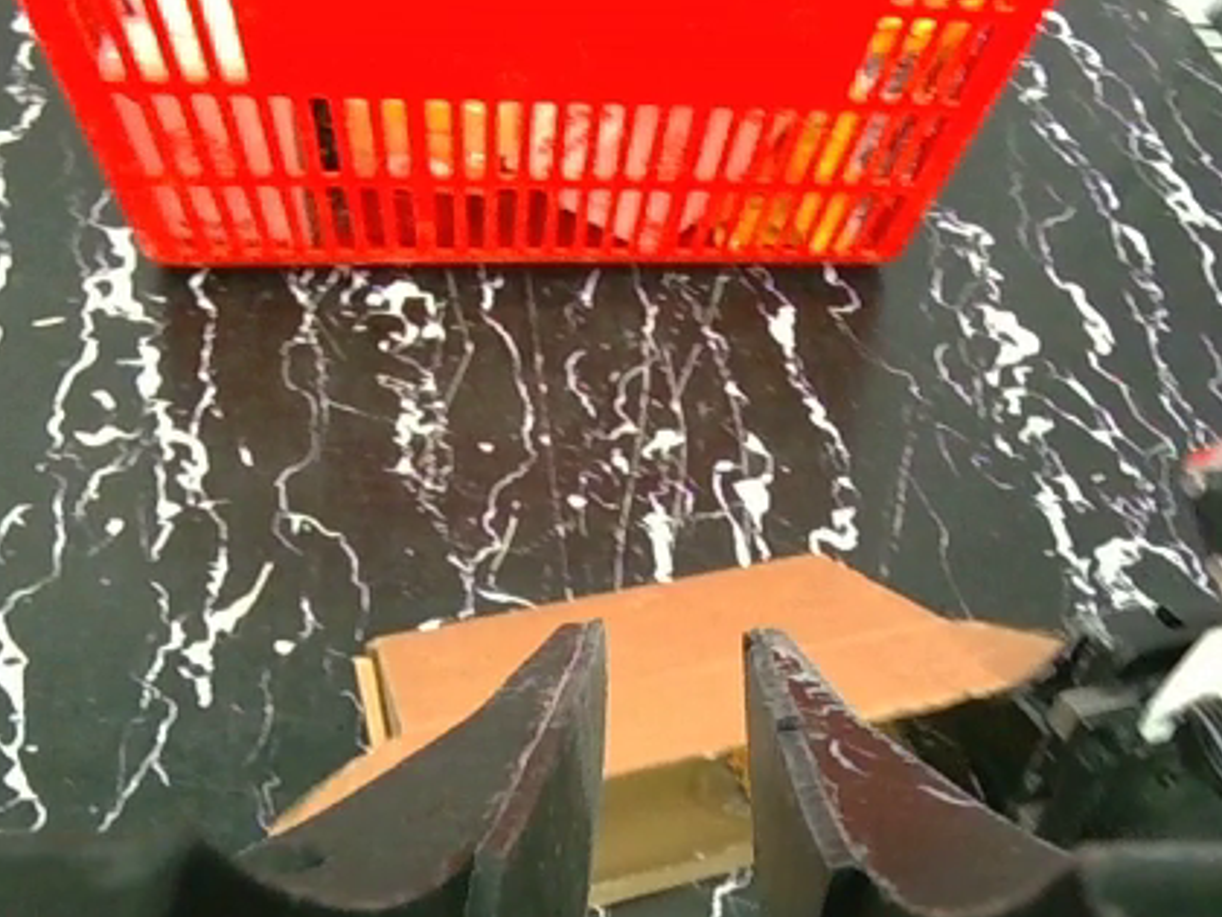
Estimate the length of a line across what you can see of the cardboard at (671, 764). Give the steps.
Actual size ≈ 10.7 cm
Endpoints: (638, 590), (693, 876)
Size in the image = √((693 - 638)² + (876 - 590)²) = 291 px
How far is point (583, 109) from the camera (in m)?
0.493
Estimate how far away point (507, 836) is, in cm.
8.4
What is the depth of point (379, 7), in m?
0.426
